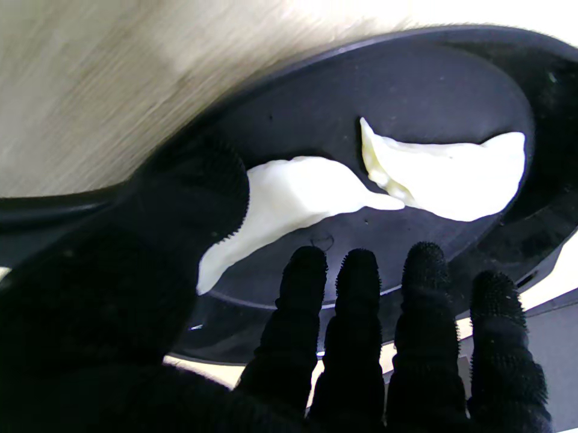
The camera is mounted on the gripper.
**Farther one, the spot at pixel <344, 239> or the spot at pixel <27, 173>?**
the spot at pixel <344, 239>

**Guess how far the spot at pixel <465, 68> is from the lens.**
11.5 centimetres

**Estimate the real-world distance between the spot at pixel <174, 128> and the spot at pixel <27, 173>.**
5.3 centimetres

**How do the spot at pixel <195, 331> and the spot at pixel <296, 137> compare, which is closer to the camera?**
the spot at pixel <296, 137>

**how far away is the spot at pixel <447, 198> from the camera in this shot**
14.2 centimetres

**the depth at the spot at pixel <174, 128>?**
11.7 centimetres

